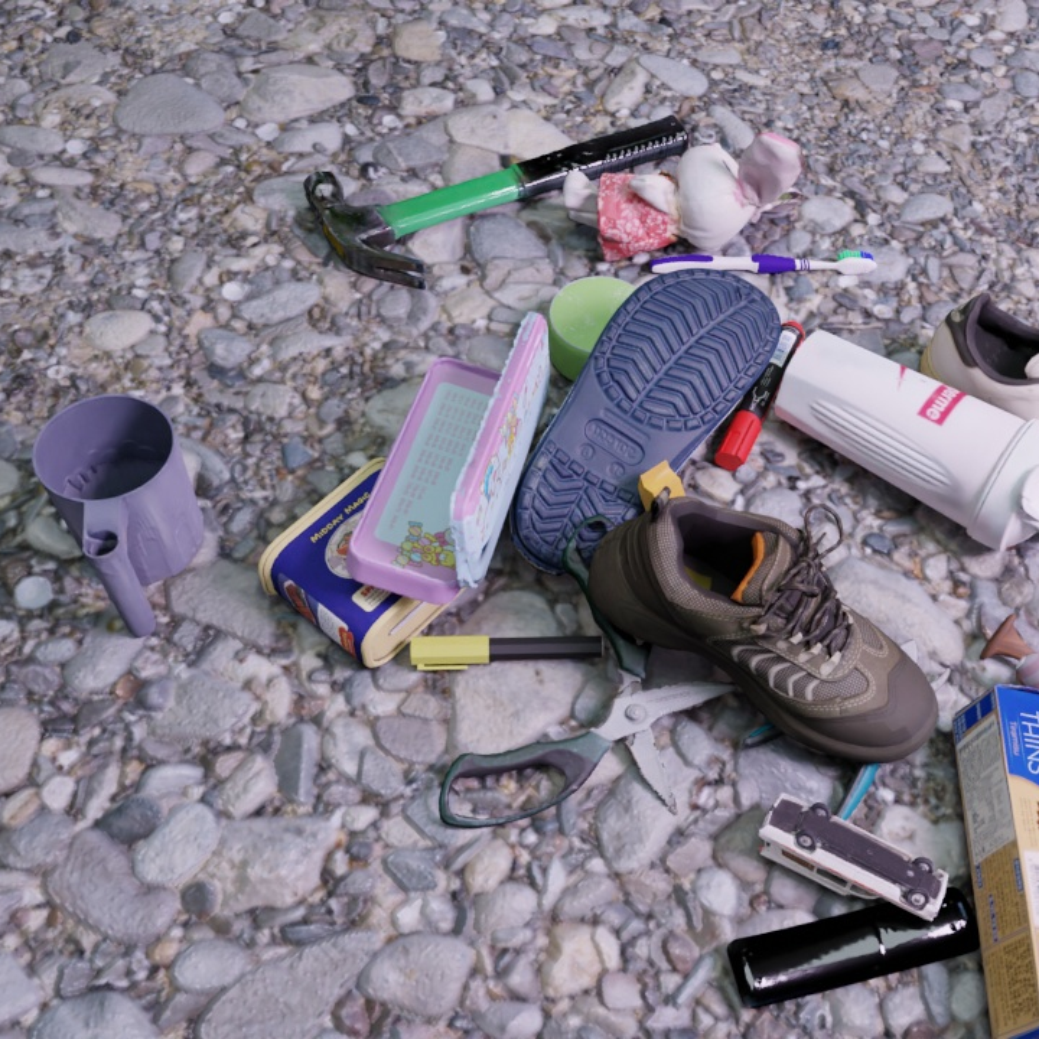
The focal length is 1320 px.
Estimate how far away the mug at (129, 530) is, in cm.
84.1
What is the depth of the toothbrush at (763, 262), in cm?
107.9
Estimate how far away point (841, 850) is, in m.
0.771
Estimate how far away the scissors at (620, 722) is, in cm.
83.3
